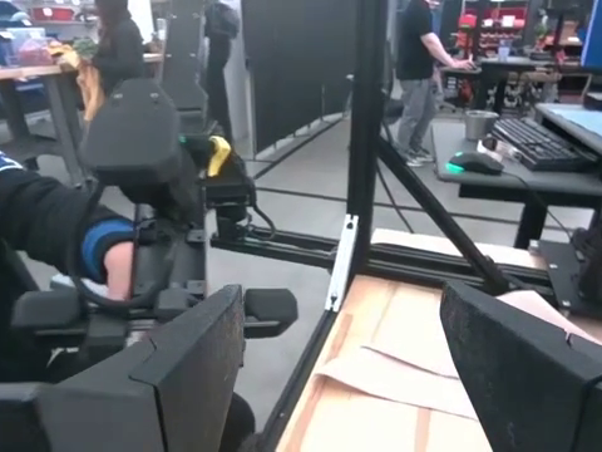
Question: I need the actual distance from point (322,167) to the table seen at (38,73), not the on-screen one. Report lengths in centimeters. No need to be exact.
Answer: About 229 centimeters, straight-line.

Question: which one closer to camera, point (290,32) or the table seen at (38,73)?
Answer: The table seen at (38,73) is nearer the lens.

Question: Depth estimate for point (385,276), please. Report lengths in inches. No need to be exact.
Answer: Depth: 26 inches.

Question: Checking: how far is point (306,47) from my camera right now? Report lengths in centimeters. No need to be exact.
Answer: 403 centimeters, roughly.

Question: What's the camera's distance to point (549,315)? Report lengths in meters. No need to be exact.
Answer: It's 0.55 meters away.

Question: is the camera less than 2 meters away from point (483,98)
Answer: No

